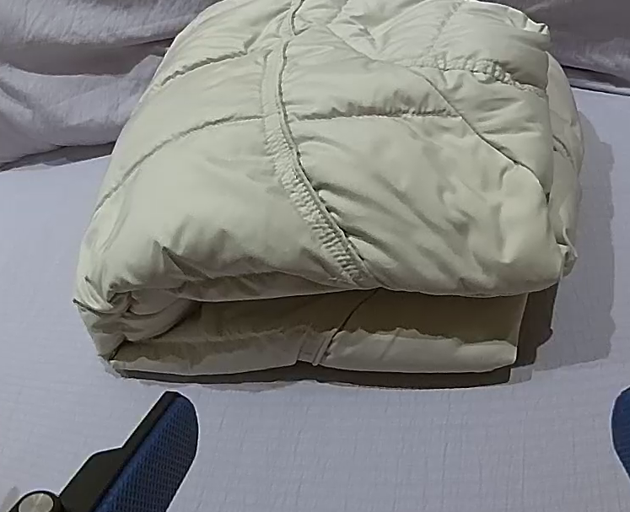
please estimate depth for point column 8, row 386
Point column 8, row 386 sits about 13.4 in away.
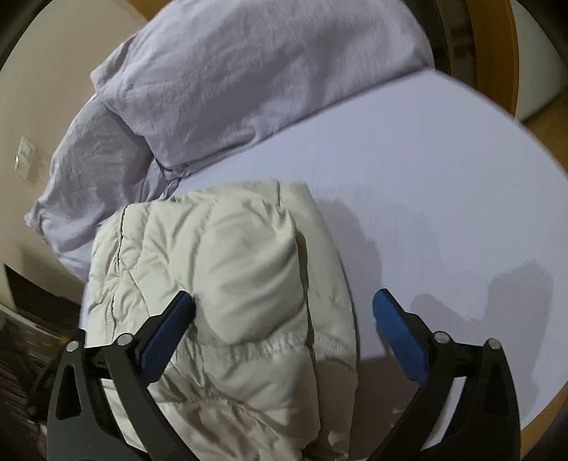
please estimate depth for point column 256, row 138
Point column 256, row 138 sits about 13.2 in away.
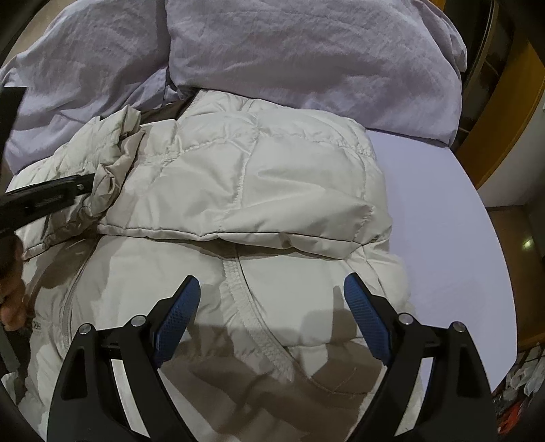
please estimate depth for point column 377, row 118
Point column 377, row 118 sits about 10.1 in away.
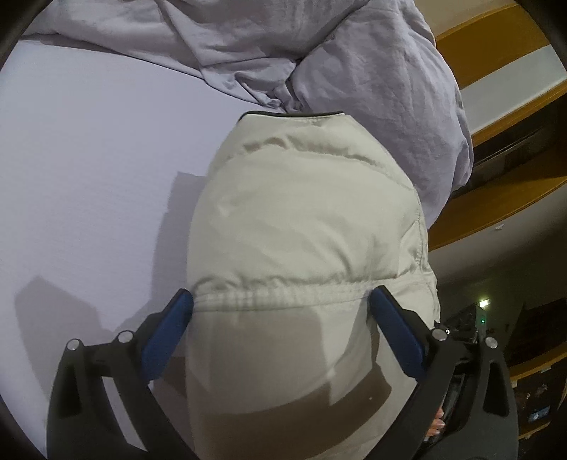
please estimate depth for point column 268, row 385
Point column 268, row 385 sits about 2.9 in away.
